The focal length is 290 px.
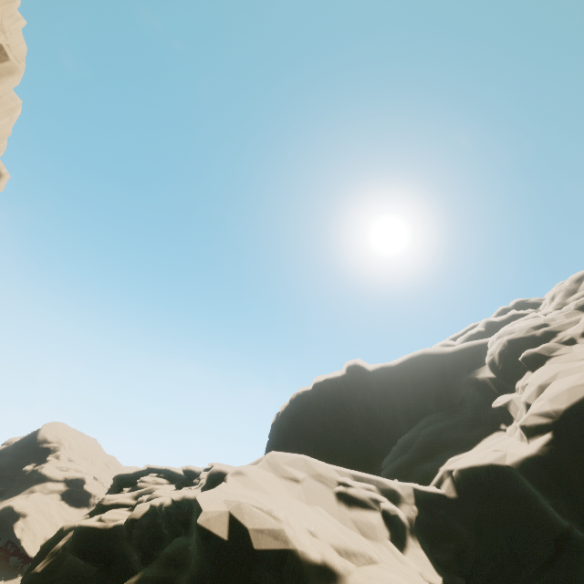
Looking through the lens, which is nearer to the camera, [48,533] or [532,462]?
[532,462]

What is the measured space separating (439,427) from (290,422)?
57.2 feet

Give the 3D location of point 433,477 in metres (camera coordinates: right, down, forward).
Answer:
(6.64, 8.69, 13.66)

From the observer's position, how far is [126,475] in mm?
20016

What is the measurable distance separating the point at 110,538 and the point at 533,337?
2531cm

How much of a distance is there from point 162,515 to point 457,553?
10391mm

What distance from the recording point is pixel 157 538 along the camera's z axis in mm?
9914

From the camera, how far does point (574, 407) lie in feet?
34.6

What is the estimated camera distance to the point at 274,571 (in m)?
4.91

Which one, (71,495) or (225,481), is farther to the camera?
(71,495)

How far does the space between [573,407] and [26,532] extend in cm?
7057

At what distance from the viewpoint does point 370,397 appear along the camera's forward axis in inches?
1175

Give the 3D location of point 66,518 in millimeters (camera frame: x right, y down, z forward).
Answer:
(-39300, 39459, 50812)

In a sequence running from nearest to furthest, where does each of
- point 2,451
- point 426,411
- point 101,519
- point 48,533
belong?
point 101,519 < point 426,411 < point 48,533 < point 2,451

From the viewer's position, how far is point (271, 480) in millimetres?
8250

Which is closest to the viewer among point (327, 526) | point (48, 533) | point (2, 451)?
point (327, 526)

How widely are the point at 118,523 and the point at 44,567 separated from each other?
14.7 ft

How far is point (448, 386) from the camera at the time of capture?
23984 millimetres

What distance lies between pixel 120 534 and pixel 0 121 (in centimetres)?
3427

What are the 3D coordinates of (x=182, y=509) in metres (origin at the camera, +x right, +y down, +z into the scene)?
(-3.36, 6.71, 9.00)

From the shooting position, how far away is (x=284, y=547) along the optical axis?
16.9 feet

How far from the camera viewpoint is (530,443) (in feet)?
34.6
